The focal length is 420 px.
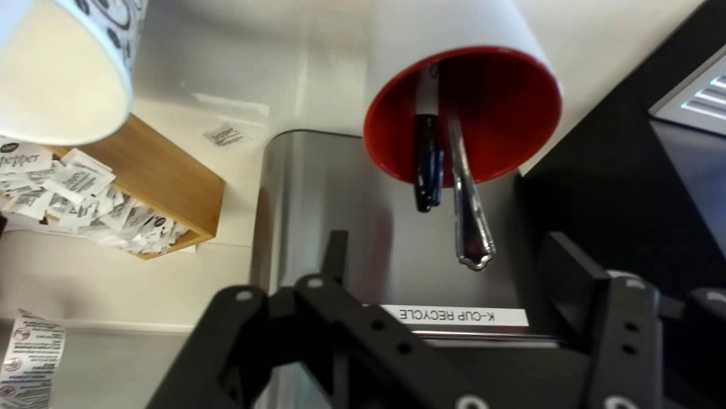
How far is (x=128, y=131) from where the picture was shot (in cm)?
31.4

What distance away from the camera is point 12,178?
0.281m

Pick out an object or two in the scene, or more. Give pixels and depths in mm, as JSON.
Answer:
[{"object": "metal utensil", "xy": [468, 212], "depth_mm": 218}, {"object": "mug", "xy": [461, 25], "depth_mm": 164}]

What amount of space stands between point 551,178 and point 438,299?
167mm

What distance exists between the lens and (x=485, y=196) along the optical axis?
350mm

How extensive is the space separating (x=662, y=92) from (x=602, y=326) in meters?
0.257

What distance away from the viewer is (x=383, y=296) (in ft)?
0.911

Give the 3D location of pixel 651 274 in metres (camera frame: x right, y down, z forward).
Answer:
(0.183, 0.044, 0.266)

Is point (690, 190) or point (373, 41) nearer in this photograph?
point (373, 41)

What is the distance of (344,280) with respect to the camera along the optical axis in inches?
5.22

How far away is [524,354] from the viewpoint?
0.096 metres

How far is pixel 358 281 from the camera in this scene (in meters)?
0.280

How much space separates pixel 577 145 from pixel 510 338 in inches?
6.74

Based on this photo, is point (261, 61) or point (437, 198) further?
point (261, 61)

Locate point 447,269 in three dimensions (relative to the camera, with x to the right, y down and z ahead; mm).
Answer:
(59, 46, 301)

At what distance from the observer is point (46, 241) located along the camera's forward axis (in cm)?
44.6

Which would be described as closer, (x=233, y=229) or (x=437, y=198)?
(x=437, y=198)

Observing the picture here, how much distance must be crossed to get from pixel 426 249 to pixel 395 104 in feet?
0.422
